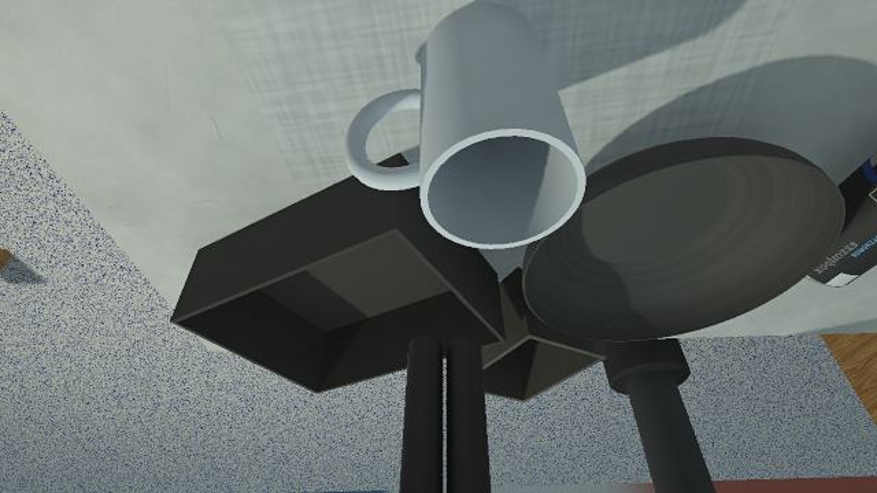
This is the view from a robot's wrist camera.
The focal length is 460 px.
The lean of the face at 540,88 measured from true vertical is 0°.
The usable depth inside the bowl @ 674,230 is 2.0 inches.
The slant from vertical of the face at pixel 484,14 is 0°.
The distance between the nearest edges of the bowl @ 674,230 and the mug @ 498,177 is 1.8 inches.
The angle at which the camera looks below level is 40°.
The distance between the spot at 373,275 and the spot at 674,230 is 9.5 inches.
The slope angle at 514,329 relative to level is 90°.
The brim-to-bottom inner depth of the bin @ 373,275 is 2.4 inches.
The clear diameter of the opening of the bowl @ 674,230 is 7.6 inches.
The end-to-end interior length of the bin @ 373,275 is 7.2 inches.
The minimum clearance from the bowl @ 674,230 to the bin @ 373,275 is 1.1 inches.
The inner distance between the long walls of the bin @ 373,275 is 5.8 inches.
